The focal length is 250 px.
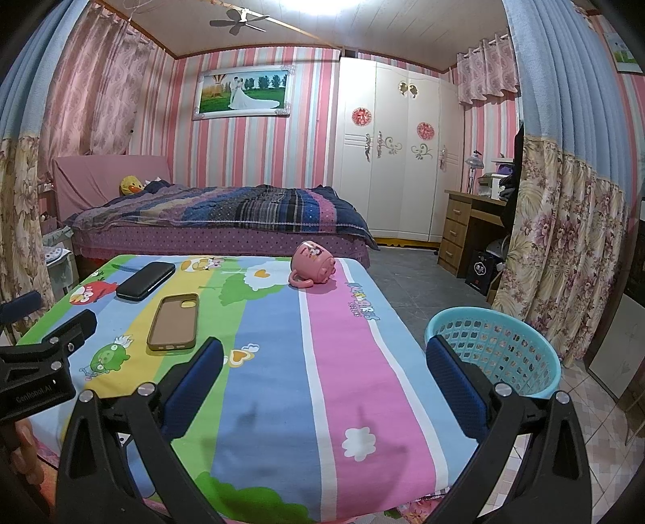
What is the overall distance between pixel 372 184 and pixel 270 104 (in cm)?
168.6

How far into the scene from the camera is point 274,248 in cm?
125.0

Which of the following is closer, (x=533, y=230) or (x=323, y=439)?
(x=323, y=439)

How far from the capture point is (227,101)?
8.427 feet

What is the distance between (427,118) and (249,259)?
2.763 m

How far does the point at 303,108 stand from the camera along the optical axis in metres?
2.713

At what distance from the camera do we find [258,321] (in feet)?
1.214

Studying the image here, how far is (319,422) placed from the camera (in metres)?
0.212

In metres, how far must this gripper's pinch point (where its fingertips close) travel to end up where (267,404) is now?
0.159

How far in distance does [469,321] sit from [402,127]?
2.586 meters

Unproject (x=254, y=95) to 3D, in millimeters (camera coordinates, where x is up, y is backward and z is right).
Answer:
(2177, -2580, -885)

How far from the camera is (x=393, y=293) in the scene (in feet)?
5.323

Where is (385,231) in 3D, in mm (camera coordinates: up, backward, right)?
(367, -2729, 694)

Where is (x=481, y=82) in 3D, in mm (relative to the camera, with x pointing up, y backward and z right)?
(1960, -1720, 1699)

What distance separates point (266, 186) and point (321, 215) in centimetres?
181.1

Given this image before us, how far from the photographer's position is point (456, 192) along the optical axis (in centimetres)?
192.9

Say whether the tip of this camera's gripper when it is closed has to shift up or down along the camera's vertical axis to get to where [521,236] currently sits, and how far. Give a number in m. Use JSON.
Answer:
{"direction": "up", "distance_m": 0.129}

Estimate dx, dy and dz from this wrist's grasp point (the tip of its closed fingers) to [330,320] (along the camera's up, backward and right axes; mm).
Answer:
(-52, -259, 10)

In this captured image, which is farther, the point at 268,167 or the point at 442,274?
the point at 268,167

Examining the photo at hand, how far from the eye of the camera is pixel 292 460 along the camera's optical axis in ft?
0.552

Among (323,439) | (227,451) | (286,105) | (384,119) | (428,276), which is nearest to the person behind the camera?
(227,451)

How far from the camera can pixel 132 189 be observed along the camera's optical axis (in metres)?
1.844

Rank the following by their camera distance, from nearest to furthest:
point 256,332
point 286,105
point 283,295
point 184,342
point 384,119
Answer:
point 184,342 → point 256,332 → point 283,295 → point 384,119 → point 286,105

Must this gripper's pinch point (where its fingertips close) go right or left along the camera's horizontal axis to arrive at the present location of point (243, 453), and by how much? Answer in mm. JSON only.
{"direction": "left", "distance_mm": 73}

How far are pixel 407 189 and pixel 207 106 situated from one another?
2.784 m

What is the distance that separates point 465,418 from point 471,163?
2443 mm
